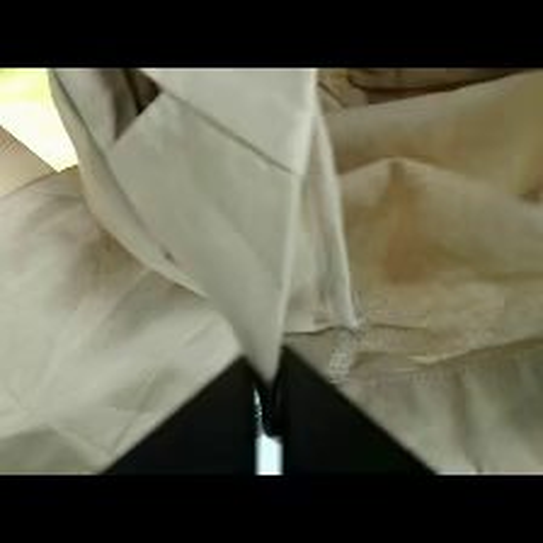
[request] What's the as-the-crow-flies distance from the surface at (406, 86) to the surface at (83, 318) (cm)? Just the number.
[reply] 15.9
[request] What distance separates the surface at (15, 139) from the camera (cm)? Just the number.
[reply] 19.7
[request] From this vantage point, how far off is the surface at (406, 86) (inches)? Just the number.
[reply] 9.5
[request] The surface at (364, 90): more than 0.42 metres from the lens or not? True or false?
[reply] false
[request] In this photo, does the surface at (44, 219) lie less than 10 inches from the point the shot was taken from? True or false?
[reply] true
